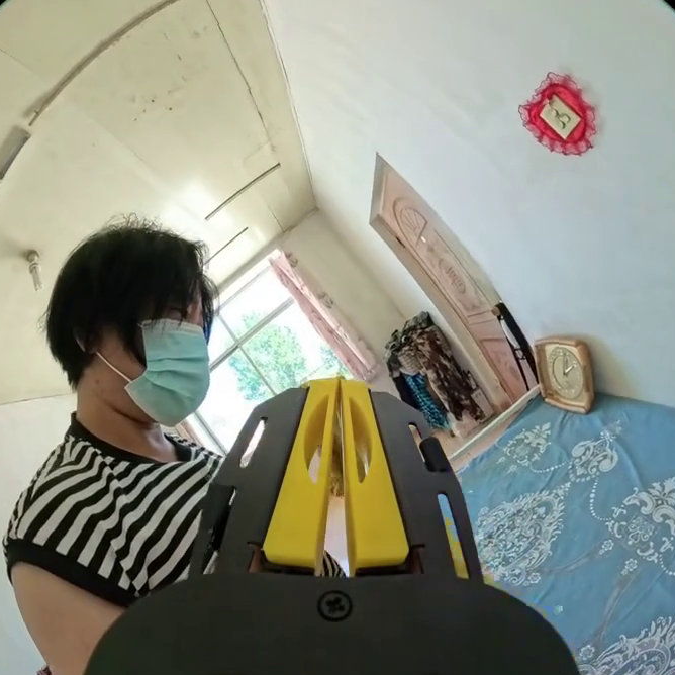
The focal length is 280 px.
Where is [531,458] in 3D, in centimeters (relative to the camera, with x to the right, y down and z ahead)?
(86.5, 49.6, 100.0)

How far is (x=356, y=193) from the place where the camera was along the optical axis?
2434 mm

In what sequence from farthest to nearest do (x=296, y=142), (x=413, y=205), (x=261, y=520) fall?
(x=296, y=142) > (x=413, y=205) > (x=261, y=520)

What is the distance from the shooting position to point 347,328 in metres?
3.517

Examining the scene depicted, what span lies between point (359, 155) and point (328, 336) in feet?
7.113

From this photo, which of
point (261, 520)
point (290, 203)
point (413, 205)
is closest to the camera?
point (261, 520)

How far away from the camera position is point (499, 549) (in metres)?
0.687

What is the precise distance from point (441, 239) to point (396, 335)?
1318 mm

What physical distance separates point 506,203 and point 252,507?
4.379ft

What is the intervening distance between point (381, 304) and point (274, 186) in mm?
1874

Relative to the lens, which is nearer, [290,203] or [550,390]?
[550,390]

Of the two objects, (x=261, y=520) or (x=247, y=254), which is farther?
(x=247, y=254)

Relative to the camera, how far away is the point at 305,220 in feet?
12.346

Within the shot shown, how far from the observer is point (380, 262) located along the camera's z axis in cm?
308.8

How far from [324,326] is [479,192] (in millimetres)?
2654

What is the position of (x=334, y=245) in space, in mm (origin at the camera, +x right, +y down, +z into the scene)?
(-33, -1228, 3698)

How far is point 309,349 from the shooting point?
3882 millimetres

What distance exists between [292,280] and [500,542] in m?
3.520

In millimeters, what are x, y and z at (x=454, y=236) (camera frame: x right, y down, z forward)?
(697, -626, 1605)

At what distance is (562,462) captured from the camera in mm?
829

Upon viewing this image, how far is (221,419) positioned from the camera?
3913 millimetres

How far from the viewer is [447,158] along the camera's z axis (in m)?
1.153
